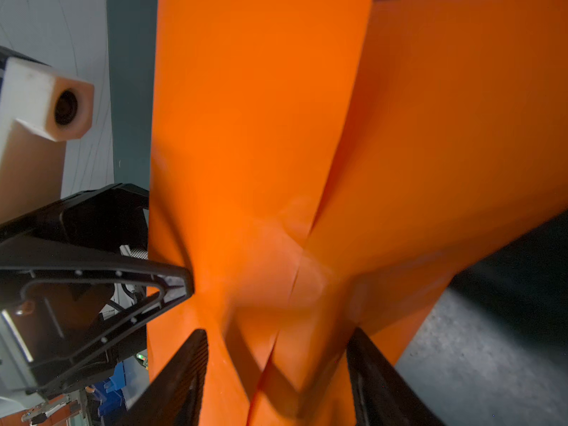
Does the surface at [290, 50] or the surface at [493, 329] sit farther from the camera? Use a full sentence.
Given the surface at [290, 50] and the surface at [493, 329], the farther one from the lens is the surface at [493, 329].

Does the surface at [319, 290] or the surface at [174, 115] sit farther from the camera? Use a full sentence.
Given the surface at [319, 290] and the surface at [174, 115], the farther one from the lens is the surface at [174, 115].

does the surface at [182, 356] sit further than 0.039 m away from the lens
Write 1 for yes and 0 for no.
1

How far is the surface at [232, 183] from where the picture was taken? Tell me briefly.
The depth of the surface at [232, 183] is 0.084 m.

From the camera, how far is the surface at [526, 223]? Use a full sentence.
Relative to the camera, the surface at [526, 223] sits at a depth of 0.088 m.

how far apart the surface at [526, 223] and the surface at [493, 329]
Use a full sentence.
The surface at [526, 223] and the surface at [493, 329] sit about 0.045 m from each other.

